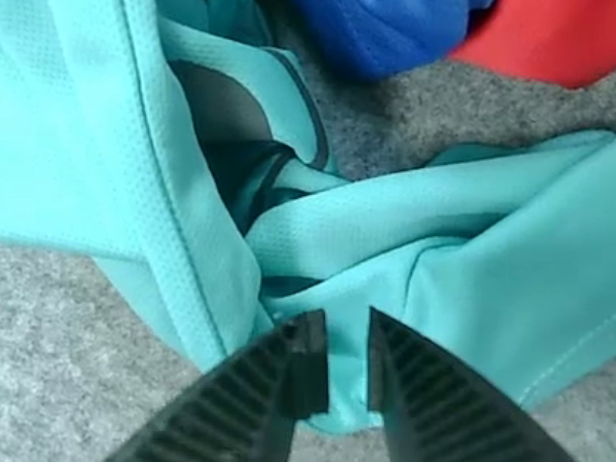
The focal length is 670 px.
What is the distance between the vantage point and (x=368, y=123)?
0.195m

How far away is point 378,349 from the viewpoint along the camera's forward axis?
4.69 inches

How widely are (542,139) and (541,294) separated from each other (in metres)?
0.051

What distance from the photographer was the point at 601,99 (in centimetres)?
17.8

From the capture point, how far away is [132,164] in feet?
0.431

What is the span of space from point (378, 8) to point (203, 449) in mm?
101

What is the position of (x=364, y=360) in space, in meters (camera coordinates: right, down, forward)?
(0.015, 0.034, 0.174)

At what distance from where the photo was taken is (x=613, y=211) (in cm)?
14.8

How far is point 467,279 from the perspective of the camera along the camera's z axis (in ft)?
0.500

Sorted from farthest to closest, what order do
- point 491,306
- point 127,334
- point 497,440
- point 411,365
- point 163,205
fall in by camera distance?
1. point 127,334
2. point 491,306
3. point 163,205
4. point 411,365
5. point 497,440

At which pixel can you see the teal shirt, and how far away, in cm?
(604, 232), 14.9 cm

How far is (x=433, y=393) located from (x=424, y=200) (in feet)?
0.219

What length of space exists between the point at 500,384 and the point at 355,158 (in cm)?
7.6

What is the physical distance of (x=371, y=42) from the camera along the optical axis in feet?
0.536

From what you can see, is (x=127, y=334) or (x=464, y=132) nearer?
(x=464, y=132)

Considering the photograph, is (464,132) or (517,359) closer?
(517,359)

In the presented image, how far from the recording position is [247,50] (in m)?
0.146

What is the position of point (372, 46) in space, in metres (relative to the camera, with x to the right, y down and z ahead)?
(0.016, -0.046, 0.165)
